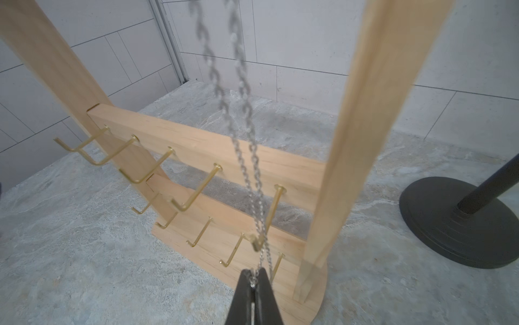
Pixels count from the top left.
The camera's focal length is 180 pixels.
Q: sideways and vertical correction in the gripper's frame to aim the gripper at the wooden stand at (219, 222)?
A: Go 1.4 inches left and 1.6 inches down.
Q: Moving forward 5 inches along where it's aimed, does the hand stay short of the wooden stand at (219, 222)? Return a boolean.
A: false
